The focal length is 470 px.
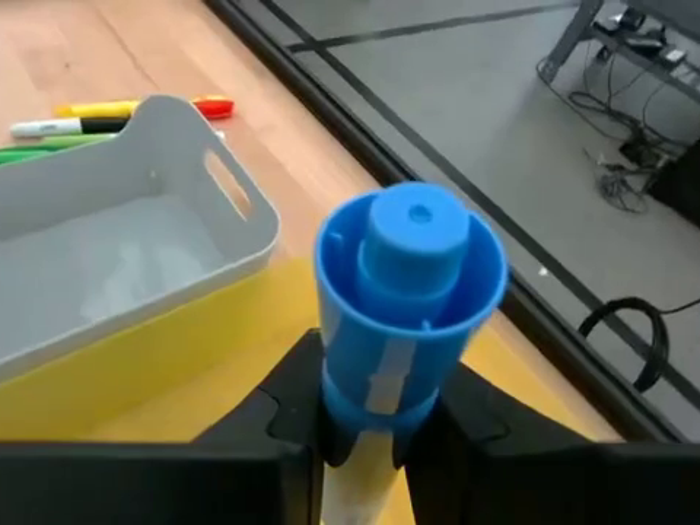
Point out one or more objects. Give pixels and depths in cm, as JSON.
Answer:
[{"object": "yellow tray", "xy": [131, 394], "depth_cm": 23.1}, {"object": "blue marker", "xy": [400, 312], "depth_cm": 5.1}]

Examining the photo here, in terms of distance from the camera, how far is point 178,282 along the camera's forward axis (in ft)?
0.961

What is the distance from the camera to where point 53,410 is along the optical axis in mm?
199

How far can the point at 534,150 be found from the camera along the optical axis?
2.093m

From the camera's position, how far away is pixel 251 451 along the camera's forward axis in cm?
3.4

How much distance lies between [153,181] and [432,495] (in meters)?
0.299

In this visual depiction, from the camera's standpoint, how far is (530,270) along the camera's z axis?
5.394ft

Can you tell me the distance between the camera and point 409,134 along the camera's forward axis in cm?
194.8

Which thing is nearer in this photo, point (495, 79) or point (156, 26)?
point (156, 26)

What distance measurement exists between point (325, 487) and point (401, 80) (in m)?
2.287

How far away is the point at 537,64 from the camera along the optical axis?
258.4 centimetres

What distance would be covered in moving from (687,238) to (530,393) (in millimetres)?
2113

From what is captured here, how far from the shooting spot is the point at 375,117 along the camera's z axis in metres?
1.965

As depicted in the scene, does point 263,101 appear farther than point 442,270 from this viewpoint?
Yes

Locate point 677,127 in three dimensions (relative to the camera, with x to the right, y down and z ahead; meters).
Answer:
(1.573, -0.651, 2.420)

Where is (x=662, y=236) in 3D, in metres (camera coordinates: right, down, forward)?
(1.206, -0.099, 1.935)

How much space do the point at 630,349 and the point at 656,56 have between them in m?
1.643

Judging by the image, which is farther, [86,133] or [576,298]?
[576,298]
